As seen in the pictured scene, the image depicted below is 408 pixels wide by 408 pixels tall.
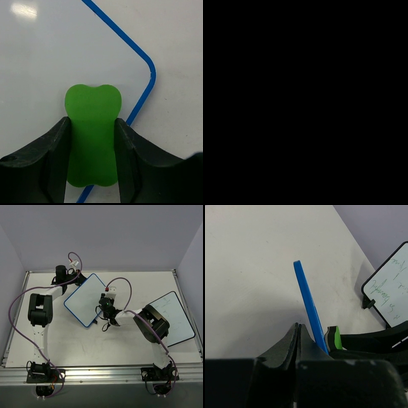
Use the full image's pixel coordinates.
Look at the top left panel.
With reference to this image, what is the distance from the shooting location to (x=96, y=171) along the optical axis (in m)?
0.139

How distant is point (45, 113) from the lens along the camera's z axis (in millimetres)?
208

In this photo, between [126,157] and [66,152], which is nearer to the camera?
[126,157]

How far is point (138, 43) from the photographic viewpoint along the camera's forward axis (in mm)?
221

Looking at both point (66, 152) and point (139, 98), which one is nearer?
point (66, 152)

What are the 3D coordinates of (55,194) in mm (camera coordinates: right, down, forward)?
(-21, 42, 90)

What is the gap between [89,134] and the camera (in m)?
0.138

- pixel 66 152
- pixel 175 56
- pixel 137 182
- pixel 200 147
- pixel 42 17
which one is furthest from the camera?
pixel 42 17

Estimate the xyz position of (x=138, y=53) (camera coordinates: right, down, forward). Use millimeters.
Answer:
(40, -53, 216)

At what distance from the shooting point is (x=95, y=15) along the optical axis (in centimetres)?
24.3

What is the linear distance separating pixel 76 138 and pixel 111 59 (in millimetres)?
111

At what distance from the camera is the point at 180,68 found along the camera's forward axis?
20.4 cm

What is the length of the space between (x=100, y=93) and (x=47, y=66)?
0.375 ft

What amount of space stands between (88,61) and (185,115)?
114mm

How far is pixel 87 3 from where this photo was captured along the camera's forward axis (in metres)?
0.252

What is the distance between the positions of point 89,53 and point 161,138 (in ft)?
0.392

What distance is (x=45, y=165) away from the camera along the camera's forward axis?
0.072 metres
